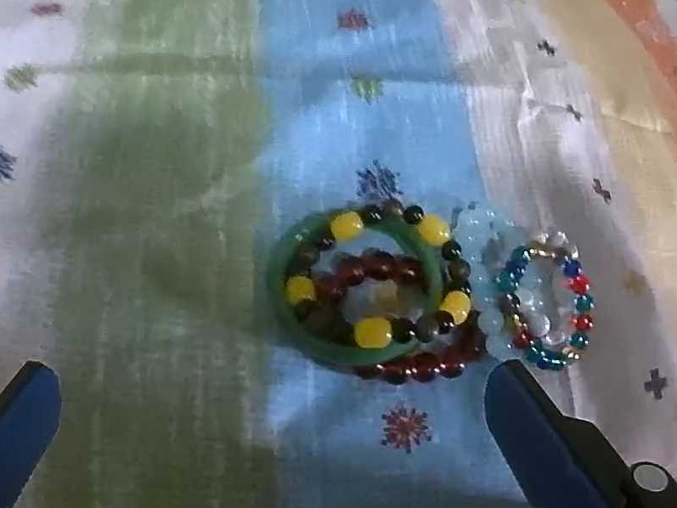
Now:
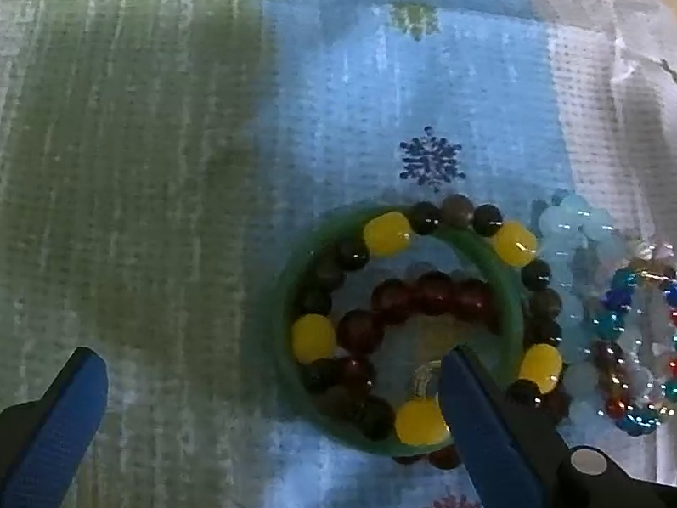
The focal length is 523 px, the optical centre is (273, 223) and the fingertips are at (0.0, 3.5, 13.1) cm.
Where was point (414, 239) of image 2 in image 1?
[365, 229]
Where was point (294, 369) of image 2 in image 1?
[289, 310]
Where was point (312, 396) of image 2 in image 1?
[301, 324]
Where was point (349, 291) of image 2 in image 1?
[323, 263]
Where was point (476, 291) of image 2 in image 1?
[411, 265]
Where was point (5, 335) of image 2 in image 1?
[91, 291]
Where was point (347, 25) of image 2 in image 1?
[320, 93]
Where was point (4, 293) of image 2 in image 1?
[91, 264]
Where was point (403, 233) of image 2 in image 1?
[357, 224]
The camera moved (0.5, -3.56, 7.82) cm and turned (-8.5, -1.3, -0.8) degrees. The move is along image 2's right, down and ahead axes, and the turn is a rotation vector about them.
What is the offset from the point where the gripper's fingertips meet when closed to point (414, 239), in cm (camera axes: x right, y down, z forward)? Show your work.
In image 1: (365, 229)
Lens distortion: small
Without the rotation = (365, 229) rotated by (8.5, 1.3, 0.8) degrees = (379, 152)
Disparity in y = 152 - 239 = -87 px
Pixels from centre = 152 - 223 = -71 px
Depth = (focal length * move down - pixels from centre * move ahead) / disparity = (523 * (-3.56) - (-71) * 7.82) / (-87) = (-1861.88 - (-555.22)) / (-87) = -1306.66 / (-87) = 15.0 cm
Right of the camera = (x - centre x) * depth / focal length = (414 - 273) * 15.0 / 523 = 4.0 cm
Down from the camera = (y - centre y) * depth / focal length = (239 - 223) * 15.0 / 523 = 0.5 cm
From the fingertips = (right, down, depth) - fingertips = (4.0, 0.5, 15.0) - (0.0, 3.5, 13.1) = (4.0, -3.0, 1.9) cm
If I closed now, would that point be between the fingertips? no
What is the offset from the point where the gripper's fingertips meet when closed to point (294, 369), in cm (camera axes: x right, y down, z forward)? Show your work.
In image 1: (289, 310)
Lens distortion: small
Without the rotation = (289, 310) rotated by (8.5, 1.3, 0.8) degrees = (300, 232)
Disparity in y = 232 - 369 = -137 px
Pixels from centre = 232 - 223 = 9 px
Depth = (focal length * move down - pixels from centre * move ahead) / disparity = (523 * (-3.56) - 9 * 7.82) / (-137) = (-1861.88 - 70.38) / (-137) = -1932.26 / (-137) = 14.1 cm
Right of the camera ~ 0.6 cm
Down from the camera ~ 4.1 cm
From the fingertips = (right, down, depth) - fingertips = (0.6, 4.1, 14.1) - (0.0, 3.5, 13.1) = (0.6, 0.6, 1.0) cm
If I closed now, would that point be between the fingertips? maybe
